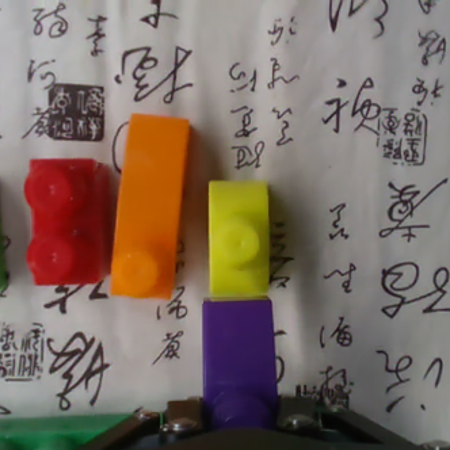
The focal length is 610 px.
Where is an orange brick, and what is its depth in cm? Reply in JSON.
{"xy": [157, 137], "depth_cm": 31.2}
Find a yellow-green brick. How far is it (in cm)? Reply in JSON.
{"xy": [239, 229], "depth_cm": 28.7}
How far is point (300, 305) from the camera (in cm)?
34.5
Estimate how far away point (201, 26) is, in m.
0.334
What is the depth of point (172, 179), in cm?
30.6
